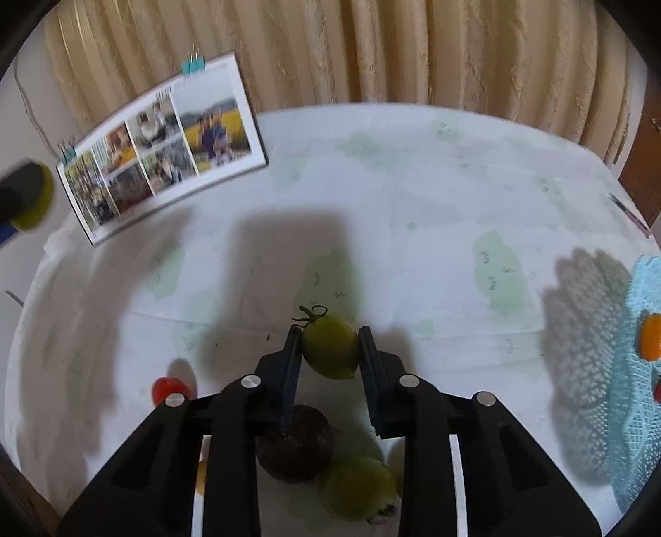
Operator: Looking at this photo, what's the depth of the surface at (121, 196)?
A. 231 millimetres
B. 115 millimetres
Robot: A. 231 millimetres
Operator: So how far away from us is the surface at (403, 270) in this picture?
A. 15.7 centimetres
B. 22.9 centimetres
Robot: A. 15.7 centimetres
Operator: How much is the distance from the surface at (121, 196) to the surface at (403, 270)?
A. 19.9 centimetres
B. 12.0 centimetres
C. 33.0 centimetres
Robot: C. 33.0 centimetres
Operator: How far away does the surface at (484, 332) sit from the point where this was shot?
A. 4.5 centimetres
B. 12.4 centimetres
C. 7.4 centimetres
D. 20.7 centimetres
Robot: B. 12.4 centimetres
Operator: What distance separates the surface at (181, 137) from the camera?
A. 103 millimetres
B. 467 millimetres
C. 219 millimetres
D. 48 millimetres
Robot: C. 219 millimetres
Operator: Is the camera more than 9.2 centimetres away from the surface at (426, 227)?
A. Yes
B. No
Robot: A. Yes
